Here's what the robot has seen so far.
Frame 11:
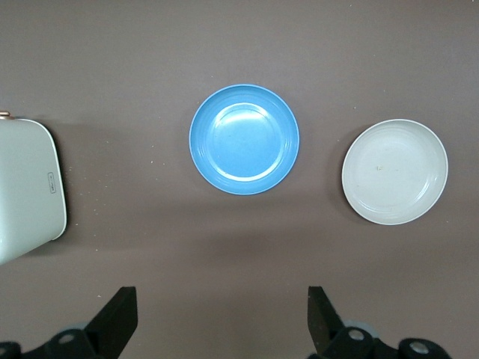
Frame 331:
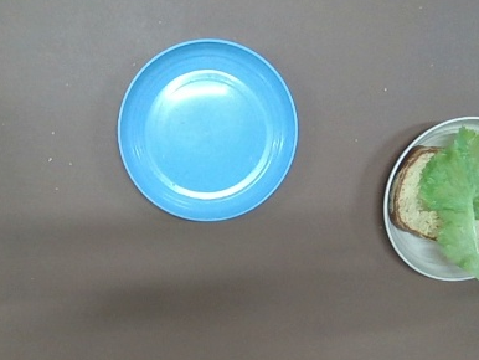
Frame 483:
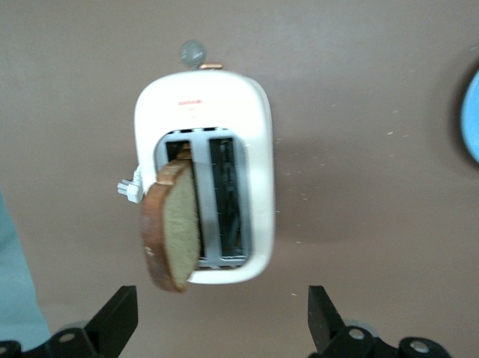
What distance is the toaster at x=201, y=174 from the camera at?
0.283 m.
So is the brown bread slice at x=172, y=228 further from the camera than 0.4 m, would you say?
No.
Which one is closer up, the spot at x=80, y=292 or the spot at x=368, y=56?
The spot at x=368, y=56.
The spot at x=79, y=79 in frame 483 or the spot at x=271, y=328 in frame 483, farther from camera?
The spot at x=271, y=328 in frame 483.
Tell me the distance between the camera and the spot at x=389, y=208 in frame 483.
0.444 m.
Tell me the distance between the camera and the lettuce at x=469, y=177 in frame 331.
0.572 m.
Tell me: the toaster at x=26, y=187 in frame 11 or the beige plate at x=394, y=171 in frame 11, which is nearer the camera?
The toaster.
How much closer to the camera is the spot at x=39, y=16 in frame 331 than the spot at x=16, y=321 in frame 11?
0.094 m.
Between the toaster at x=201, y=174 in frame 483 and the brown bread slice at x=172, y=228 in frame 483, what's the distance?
0.066 m.
